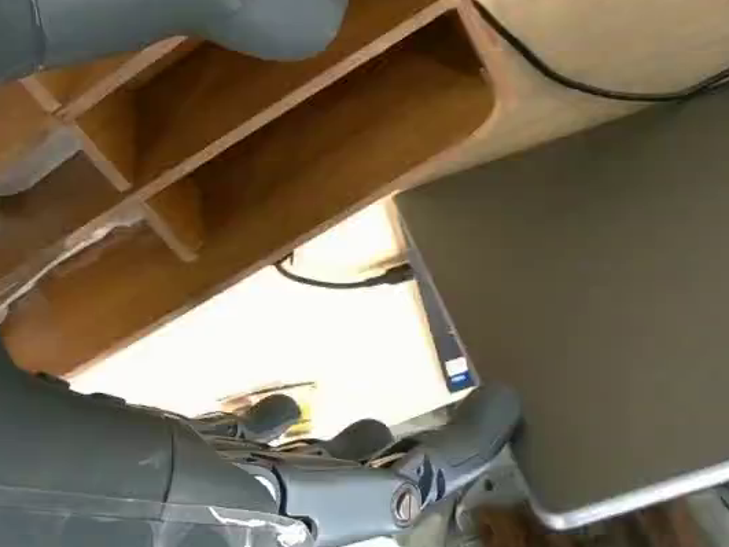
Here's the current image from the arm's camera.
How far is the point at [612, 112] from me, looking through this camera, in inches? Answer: ~13.2 inches
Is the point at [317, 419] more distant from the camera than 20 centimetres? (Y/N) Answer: Y
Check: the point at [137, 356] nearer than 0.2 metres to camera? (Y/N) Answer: N
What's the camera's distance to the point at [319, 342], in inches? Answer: ~17.7 inches
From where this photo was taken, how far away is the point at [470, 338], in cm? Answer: ~19.6 centimetres
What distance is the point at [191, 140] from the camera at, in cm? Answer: ~16.4 centimetres
